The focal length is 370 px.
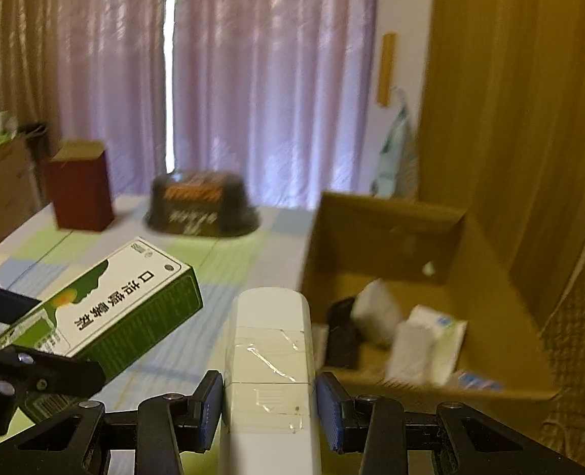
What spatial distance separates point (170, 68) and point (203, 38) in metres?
0.181

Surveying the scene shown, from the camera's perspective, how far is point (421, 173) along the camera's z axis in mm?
713

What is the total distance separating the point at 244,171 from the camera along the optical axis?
161.9 cm

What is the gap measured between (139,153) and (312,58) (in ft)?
2.777

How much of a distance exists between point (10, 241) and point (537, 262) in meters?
1.138

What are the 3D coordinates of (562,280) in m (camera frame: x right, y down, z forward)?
(0.688, 0.081, 0.783)

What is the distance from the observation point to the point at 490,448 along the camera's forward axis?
6.7cm

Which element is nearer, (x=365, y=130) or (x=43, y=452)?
(x=43, y=452)

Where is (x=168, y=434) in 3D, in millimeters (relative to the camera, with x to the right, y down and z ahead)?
(-27, 42, 70)

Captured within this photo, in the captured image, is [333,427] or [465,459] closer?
[465,459]

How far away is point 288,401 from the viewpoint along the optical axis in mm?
128

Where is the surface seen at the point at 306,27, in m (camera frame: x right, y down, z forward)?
(0.063, -0.816, 1.307)

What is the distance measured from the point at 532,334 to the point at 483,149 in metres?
0.510

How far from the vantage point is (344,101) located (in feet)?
4.612

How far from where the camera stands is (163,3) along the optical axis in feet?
4.126

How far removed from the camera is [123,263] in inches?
7.77

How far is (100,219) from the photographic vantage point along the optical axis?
0.622m

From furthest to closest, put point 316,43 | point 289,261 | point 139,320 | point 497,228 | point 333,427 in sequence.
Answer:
1. point 316,43
2. point 497,228
3. point 289,261
4. point 139,320
5. point 333,427

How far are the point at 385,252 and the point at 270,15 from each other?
1.197 metres

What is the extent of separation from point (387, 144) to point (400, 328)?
29.2 cm

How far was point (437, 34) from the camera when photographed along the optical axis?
1.920ft

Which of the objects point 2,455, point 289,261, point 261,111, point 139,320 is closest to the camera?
point 2,455

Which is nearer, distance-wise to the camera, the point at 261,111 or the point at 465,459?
the point at 465,459
